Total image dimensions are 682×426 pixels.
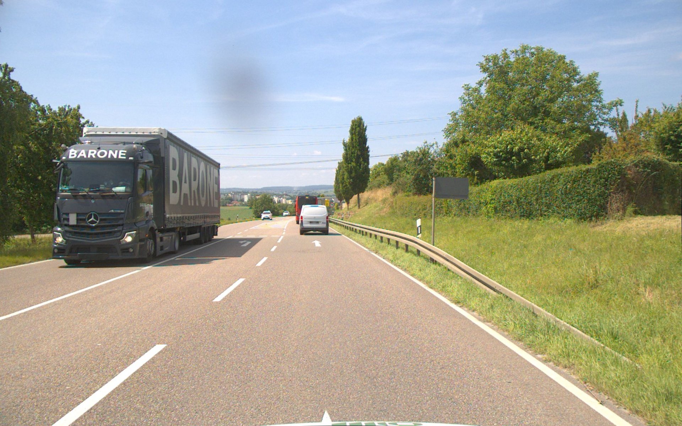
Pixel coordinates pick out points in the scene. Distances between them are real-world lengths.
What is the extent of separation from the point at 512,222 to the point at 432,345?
14.3m

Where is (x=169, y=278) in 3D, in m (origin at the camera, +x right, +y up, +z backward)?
(-4.00, -1.49, -12.98)

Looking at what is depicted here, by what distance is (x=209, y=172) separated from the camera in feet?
92.9

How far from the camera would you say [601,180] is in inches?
622

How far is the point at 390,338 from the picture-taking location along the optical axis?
6.92 meters

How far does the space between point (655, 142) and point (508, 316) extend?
1482 centimetres

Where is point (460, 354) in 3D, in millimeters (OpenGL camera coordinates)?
(1224, -1480, -6160)

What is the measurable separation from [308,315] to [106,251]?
10223 mm

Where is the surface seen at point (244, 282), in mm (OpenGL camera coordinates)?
(-2207, -1493, -12365)

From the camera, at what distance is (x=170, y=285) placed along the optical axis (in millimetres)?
11856

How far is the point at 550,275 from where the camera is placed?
36.0ft

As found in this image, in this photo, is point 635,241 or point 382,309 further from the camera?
point 635,241

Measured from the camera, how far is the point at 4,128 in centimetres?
2168

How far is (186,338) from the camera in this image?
693 centimetres

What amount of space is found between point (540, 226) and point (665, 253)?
24.7ft

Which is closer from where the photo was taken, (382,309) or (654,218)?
(382,309)

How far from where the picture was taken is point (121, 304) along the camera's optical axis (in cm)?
945

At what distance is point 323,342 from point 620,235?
8.11m

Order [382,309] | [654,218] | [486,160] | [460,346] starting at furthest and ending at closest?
[486,160]
[654,218]
[382,309]
[460,346]

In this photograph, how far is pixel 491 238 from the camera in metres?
17.9

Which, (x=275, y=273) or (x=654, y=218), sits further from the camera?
(x=654, y=218)

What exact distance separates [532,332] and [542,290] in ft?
10.9

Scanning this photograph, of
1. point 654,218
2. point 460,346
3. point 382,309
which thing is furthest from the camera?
point 654,218
